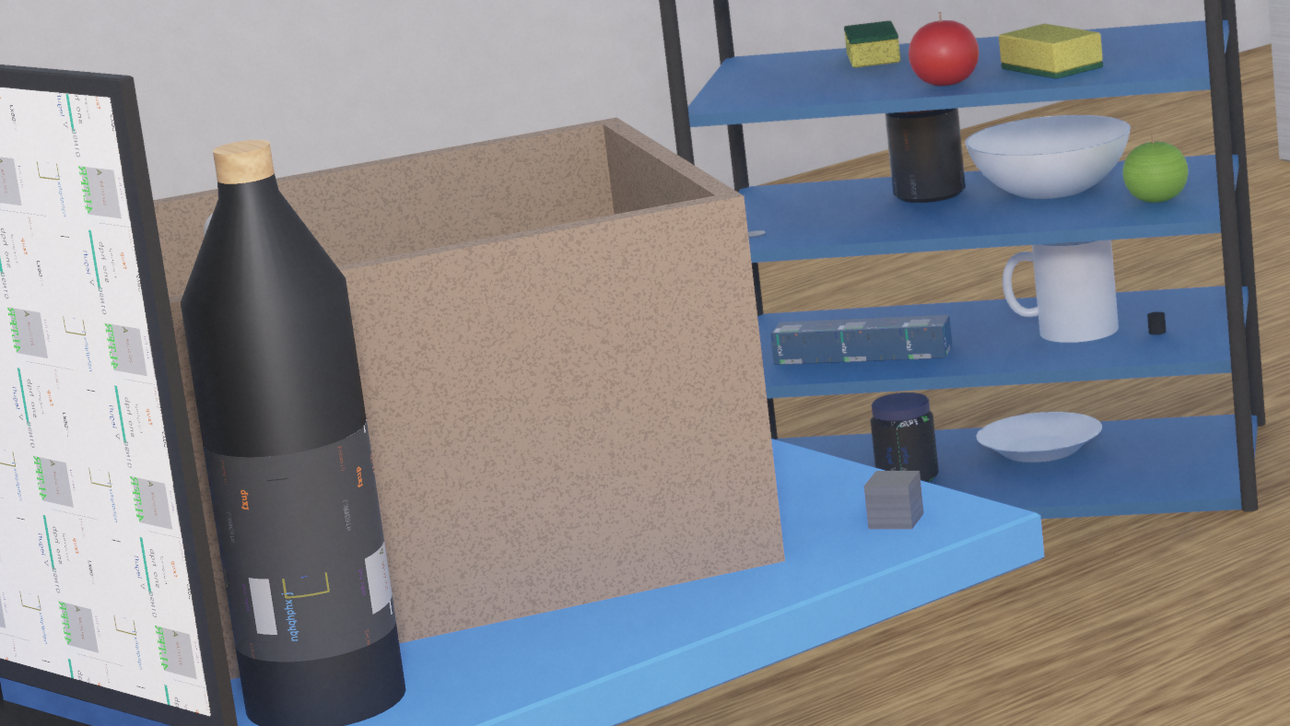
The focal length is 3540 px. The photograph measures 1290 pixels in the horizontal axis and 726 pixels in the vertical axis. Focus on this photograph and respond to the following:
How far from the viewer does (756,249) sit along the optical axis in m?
3.895

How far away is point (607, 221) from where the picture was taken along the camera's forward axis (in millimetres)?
1978

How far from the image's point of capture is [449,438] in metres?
1.981

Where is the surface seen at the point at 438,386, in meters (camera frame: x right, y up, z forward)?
(-0.115, -0.013, 1.972)

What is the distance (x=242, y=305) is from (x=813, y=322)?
7.347 feet

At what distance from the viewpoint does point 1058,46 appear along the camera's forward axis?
380.7cm

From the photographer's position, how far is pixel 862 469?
2.204 meters

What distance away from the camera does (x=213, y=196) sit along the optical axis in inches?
85.18

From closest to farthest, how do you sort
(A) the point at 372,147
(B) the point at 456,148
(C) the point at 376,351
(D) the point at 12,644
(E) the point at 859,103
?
(D) the point at 12,644
(C) the point at 376,351
(B) the point at 456,148
(E) the point at 859,103
(A) the point at 372,147

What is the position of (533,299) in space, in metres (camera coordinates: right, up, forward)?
(-0.063, 0.035, 1.976)

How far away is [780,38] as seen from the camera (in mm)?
5567

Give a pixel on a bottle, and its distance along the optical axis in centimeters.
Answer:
(288, 459), 184.6 centimeters

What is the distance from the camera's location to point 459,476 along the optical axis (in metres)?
1.988

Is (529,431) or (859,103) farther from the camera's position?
(859,103)

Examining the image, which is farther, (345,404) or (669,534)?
(669,534)

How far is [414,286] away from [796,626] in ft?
0.943

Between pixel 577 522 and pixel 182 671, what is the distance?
1.269 ft

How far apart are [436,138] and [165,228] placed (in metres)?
3.099
